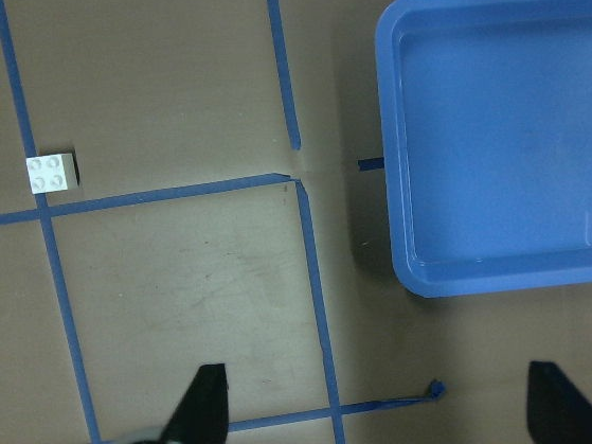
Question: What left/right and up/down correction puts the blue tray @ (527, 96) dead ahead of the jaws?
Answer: 161 millimetres right; 114 millimetres up

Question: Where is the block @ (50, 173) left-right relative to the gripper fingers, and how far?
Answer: 282 millimetres left

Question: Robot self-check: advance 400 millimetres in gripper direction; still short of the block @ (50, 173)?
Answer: No

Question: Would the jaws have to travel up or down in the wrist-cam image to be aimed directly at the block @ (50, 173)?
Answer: Up

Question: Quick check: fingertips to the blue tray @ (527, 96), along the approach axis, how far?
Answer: Approx. 310 millimetres

